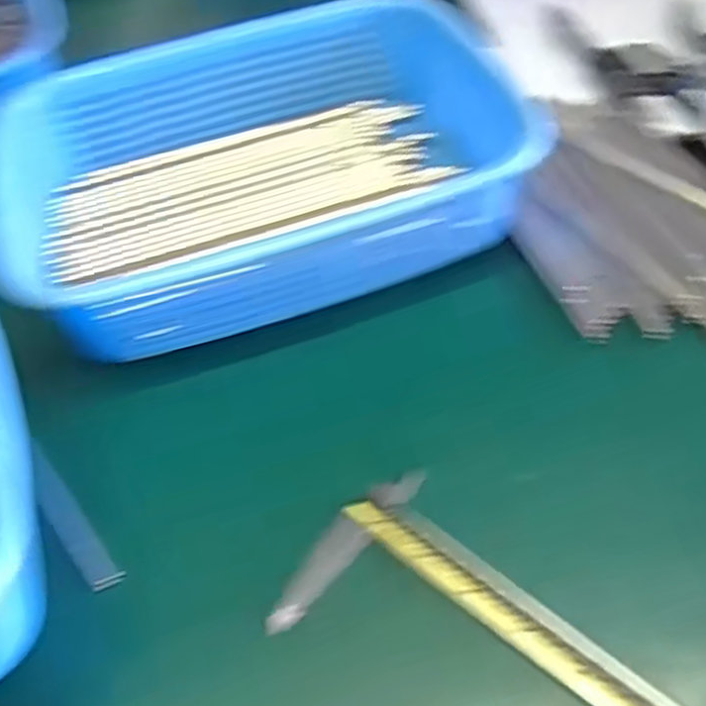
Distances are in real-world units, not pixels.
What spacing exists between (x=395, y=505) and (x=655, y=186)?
0.255m

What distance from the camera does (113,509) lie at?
41.8 cm

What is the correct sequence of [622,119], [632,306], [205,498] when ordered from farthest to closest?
[622,119]
[205,498]
[632,306]

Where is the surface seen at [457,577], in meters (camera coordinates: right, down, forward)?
(0.044, 0.095, 0.332)

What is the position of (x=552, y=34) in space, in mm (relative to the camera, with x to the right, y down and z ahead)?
(143, -228, 562)

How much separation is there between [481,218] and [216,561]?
24.7cm

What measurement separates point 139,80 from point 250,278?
0.475 feet

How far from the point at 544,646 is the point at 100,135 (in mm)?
375

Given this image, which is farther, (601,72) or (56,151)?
(601,72)

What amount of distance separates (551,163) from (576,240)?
0.063 metres

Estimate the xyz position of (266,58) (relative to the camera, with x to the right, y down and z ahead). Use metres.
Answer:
(-0.054, -0.184, 0.495)

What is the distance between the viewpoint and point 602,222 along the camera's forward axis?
1.477ft

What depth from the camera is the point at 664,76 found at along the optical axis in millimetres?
510

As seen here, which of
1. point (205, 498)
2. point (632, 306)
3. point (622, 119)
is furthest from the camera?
point (622, 119)

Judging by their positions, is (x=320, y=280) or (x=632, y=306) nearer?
(x=632, y=306)

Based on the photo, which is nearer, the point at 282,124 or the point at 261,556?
the point at 261,556

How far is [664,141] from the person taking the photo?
0.487m

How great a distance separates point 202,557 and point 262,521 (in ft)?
0.151

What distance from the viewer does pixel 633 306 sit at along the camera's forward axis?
0.410 metres

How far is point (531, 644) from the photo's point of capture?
311mm

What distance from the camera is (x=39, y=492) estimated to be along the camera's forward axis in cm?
37.5

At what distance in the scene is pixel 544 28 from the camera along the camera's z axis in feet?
1.856

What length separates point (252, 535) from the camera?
1.545 feet
